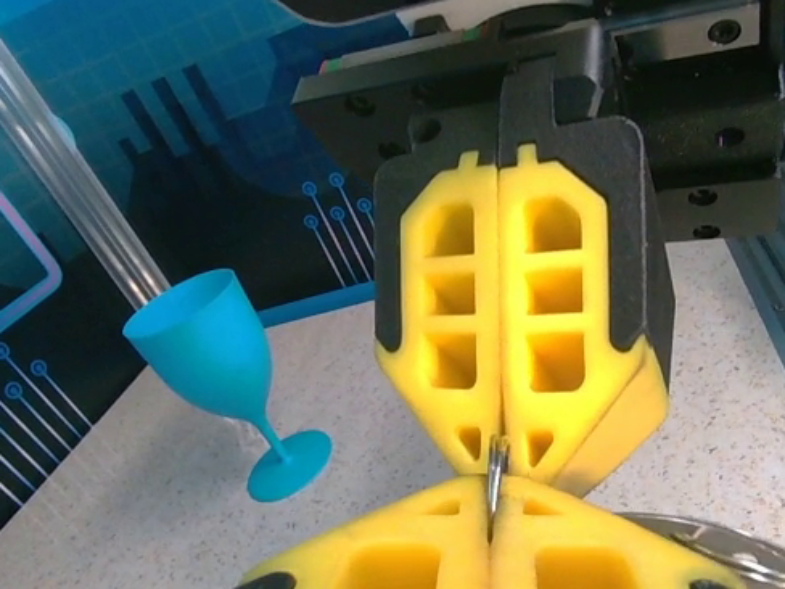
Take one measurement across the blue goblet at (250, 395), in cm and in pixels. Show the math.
True size ≈ 17.9 cm
Edge pixels: (169, 292), (314, 475)
Size in the image = √((314 − 169)² + (475 − 292)²) = 233 px
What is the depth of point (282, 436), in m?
0.55
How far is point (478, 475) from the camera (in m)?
0.09
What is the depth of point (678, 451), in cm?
38.3
